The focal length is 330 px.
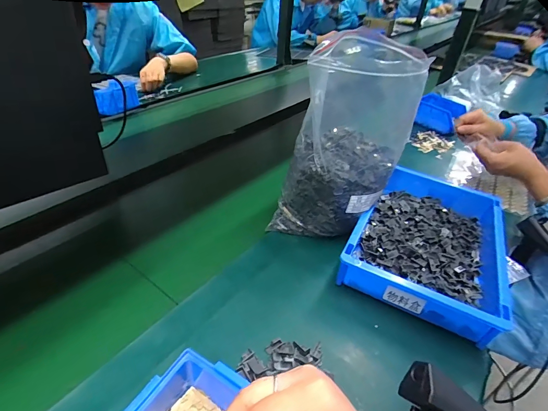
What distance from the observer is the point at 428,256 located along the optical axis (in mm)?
512

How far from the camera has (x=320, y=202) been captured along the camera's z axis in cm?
50.5

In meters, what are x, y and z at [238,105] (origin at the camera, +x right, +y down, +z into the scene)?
(-0.149, -0.415, 1.365)

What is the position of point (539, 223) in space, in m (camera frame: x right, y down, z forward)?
(0.482, 0.033, 0.597)

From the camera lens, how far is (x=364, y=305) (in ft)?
1.531

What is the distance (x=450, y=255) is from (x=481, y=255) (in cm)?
6.2

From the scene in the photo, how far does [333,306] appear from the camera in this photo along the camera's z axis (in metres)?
0.465

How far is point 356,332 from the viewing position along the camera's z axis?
43.7 centimetres

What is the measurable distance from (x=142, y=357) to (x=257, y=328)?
14.0cm

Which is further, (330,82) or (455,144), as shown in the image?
(455,144)

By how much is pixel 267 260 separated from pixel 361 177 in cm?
19.1

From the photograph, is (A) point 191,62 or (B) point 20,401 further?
(A) point 191,62

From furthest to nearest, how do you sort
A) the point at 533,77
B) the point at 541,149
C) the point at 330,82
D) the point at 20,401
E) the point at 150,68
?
the point at 533,77, the point at 150,68, the point at 541,149, the point at 330,82, the point at 20,401

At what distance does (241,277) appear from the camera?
0.482 metres

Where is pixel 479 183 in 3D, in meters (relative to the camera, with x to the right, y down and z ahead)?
(0.500, -0.053, 0.799)

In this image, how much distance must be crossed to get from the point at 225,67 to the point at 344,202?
4.967 ft

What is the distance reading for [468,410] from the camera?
242mm

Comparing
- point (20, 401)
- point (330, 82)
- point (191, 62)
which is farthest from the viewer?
point (191, 62)

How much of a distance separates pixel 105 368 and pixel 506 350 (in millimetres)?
823

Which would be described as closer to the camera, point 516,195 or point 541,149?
point 516,195

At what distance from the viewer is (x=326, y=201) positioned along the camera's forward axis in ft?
1.628

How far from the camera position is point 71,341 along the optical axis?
1.421ft

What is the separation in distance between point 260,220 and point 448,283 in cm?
31.5
